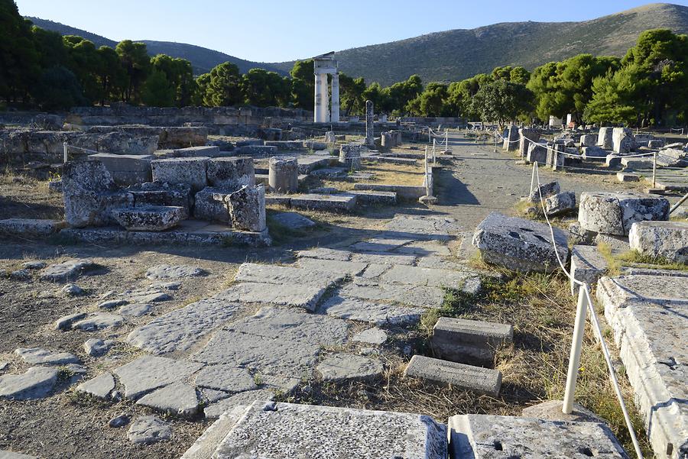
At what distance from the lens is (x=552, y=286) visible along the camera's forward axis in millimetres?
5113

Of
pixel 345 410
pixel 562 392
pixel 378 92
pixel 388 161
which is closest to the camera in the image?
pixel 345 410

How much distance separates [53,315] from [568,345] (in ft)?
14.9

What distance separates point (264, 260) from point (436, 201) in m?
5.43

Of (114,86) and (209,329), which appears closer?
(209,329)

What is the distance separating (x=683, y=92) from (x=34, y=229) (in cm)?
4468

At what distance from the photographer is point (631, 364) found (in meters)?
3.16

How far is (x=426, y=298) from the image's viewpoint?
15.9ft

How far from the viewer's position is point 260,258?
6.40 metres

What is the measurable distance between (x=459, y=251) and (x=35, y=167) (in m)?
11.7

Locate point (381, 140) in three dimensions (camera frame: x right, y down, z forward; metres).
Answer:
(1.88, -4.41, 24.25)

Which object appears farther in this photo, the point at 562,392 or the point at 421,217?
the point at 421,217

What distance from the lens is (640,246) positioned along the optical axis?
5.16 m

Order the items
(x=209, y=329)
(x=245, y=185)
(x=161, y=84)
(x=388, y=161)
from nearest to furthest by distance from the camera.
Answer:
(x=209, y=329) → (x=245, y=185) → (x=388, y=161) → (x=161, y=84)

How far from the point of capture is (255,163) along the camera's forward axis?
622 inches

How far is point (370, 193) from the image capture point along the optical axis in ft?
34.8

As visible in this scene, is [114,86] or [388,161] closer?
[388,161]

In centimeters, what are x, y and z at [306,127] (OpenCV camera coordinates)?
(-266, -721, 3431)

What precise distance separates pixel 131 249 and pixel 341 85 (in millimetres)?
62569

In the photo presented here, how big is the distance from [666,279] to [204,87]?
56855 mm

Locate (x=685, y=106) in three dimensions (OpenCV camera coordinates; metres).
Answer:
(27.41, -9.88, 39.16)

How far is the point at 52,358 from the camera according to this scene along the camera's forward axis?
368 cm

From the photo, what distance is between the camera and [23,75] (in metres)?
34.8
